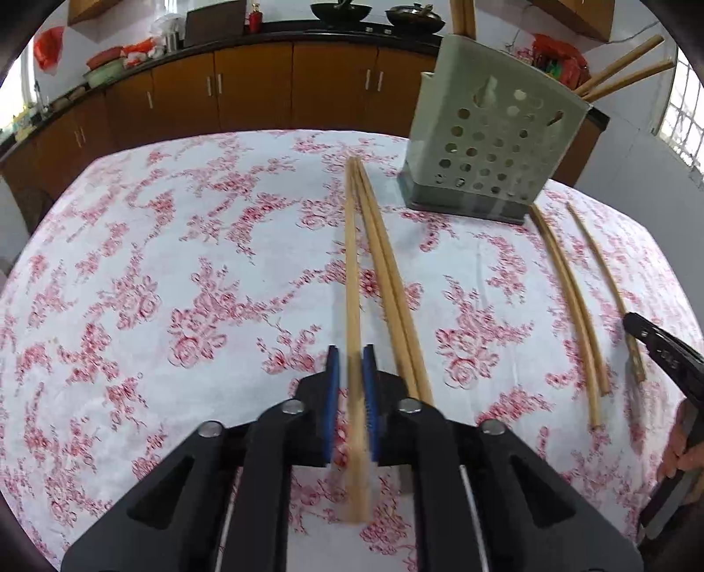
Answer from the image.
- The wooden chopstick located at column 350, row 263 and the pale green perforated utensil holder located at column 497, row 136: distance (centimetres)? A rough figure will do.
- 14 centimetres.
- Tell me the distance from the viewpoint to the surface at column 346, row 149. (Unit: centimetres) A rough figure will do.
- 26 centimetres.
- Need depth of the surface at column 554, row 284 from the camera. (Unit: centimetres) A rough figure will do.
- 18 centimetres.
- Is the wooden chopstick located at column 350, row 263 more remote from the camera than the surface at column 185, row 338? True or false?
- True.
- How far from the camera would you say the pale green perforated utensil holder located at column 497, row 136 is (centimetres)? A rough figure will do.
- 15 centimetres.
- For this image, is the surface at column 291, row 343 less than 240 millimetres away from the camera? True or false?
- True.
